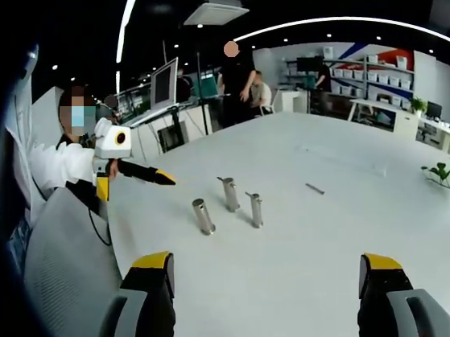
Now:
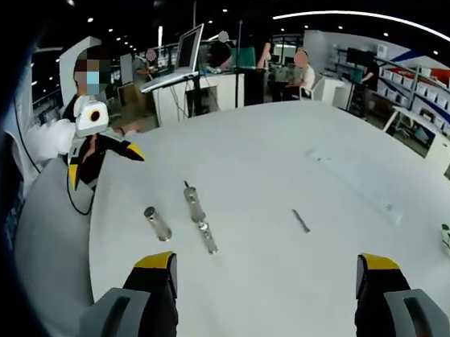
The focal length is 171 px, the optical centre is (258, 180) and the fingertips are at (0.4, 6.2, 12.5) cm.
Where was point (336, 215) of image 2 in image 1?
[338, 180]
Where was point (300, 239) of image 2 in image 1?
[318, 201]
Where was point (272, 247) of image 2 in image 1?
[302, 209]
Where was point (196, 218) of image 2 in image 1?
[233, 207]
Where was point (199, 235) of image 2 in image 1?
[240, 217]
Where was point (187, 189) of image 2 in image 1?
[223, 181]
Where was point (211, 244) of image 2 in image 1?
[258, 215]
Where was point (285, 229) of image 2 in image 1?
[305, 197]
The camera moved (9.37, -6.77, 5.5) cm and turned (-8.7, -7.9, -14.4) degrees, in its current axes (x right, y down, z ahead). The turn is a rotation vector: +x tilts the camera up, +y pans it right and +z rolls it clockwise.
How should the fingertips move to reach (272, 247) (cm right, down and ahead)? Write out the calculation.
Match in image 1: (302, 209)
Lens distortion: small
Without the rotation = (302, 209) rotated by (8.7, 7.9, 14.4) degrees = (321, 197)
Shift in y = 197 - 247 = -50 px
Pixels from centre = 197 - 180 = 17 px
Depth = (focal length * move down - pixels from centre * move ahead) / shift = (171 * (-6.77) - 17 * 5.5) / (-50) = (-1157.67 - 93.5) / (-50) = -1251.17 / (-50) = 25.0 cm
Right of the camera ≈ 2.2 cm
Down from the camera ≈ 10.3 cm
From the fingertips = (right, down, depth) - fingertips = (2.2, 10.3, 25.0) - (0.4, 6.2, 12.5) = (1.8, 4.1, 12.5) cm
Between the fingers? no
